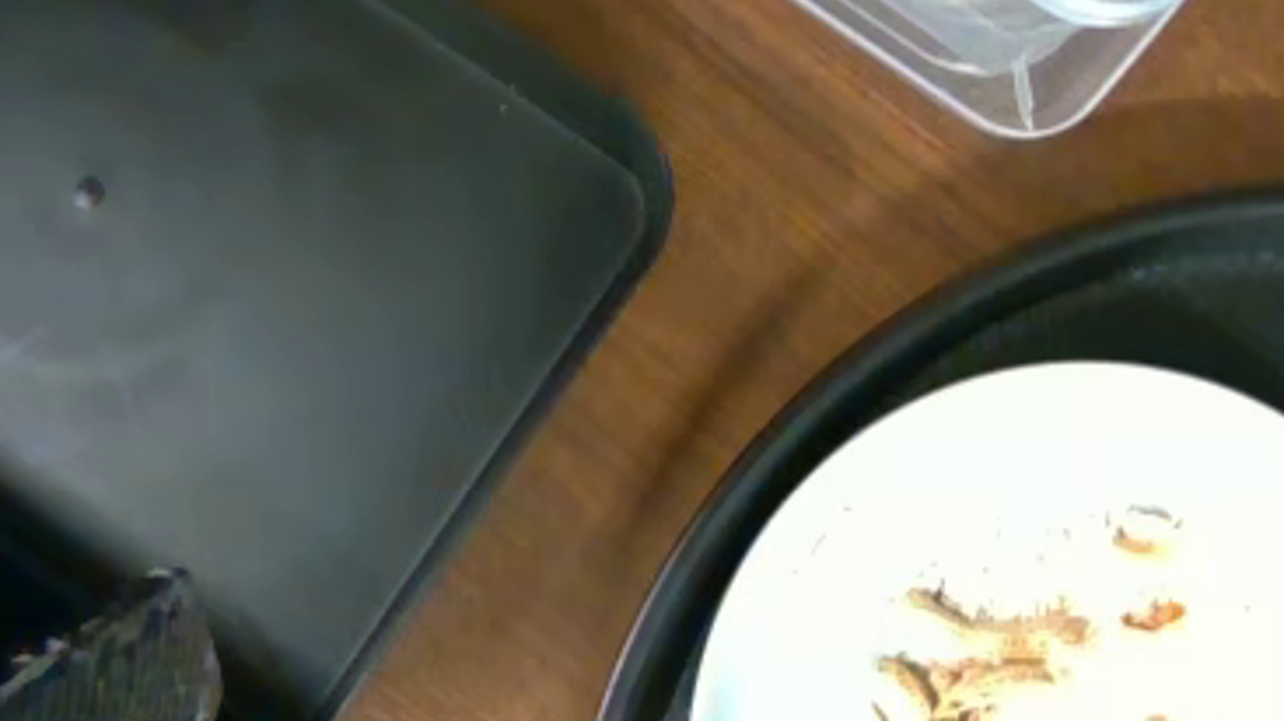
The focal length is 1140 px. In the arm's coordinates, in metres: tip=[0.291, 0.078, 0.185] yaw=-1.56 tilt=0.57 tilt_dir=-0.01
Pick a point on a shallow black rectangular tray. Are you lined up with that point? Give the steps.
Shallow black rectangular tray: at (159, 236)
Spot straight below the gripper: (760, 448)
Error right in the picture ≈ -0.156 m
Error up in the picture ≈ 0.052 m
Picture right, in the arm's axes = (cos(yaw), sin(yaw)) = (cos(-1.56), sin(-1.56)) = (0.011, -1.000)
Picture up, in the arm's axes = (-sin(yaw), cos(yaw)) = (1.000, 0.011)
Move = error right × picture right + error up × picture up = -0.156 × (0.011, -1.000) + 0.052 × (1.000, 0.011) = (0.050, 0.157) m
Goal = tip + move = (0.291, 0.078) + (0.050, 0.157) = (0.341, 0.235) m
Length of the move = √(0.050² + 0.157²) = 0.165 m
Lined up (within 0.02 m)? 0.165 ≥ 0.02, so no
